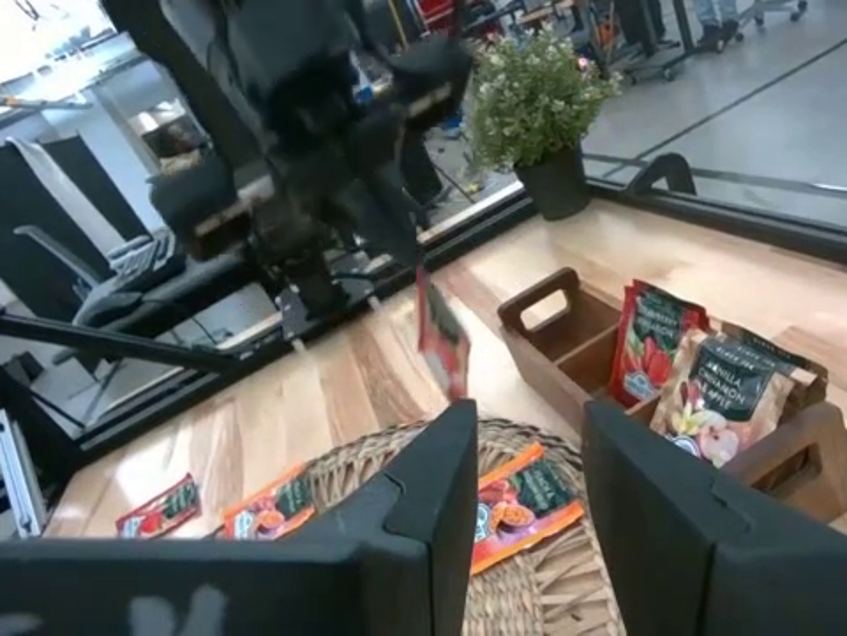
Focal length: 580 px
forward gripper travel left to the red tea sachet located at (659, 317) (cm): 22.9
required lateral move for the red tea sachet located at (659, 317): right
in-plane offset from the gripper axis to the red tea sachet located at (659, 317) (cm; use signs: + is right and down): (9.9, 6.4)
